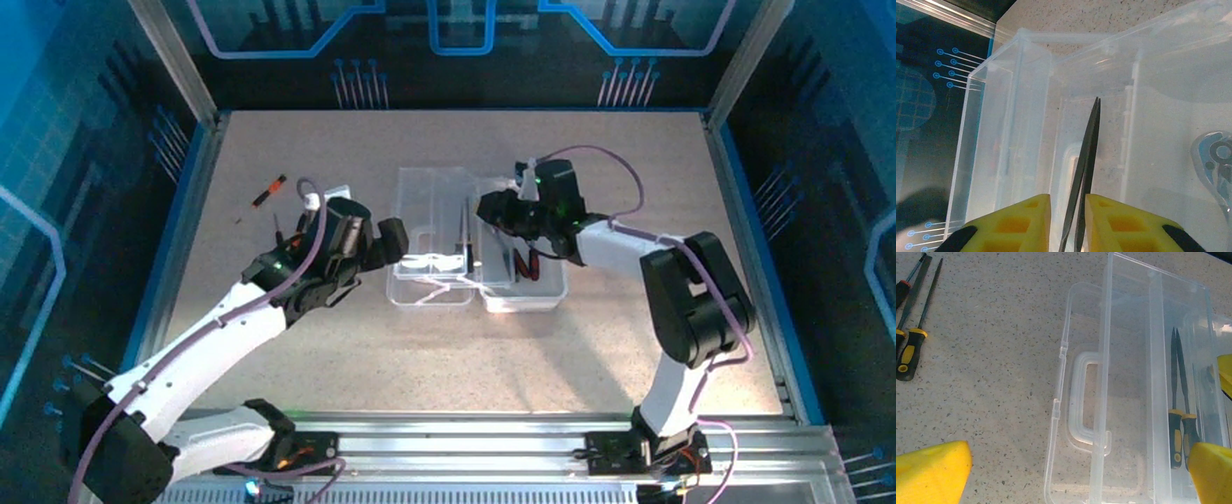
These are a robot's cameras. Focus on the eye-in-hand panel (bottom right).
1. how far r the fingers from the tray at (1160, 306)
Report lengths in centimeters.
It measures 19.0 centimeters.
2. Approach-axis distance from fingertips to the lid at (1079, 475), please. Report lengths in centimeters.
Something like 11.4 centimeters.
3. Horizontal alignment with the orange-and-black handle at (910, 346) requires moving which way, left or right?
That's left.
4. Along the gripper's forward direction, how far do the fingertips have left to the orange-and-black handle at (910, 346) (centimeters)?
Still 15.4 centimeters.
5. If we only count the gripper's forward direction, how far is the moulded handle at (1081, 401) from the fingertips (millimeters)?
About 175 millimeters, forward only.
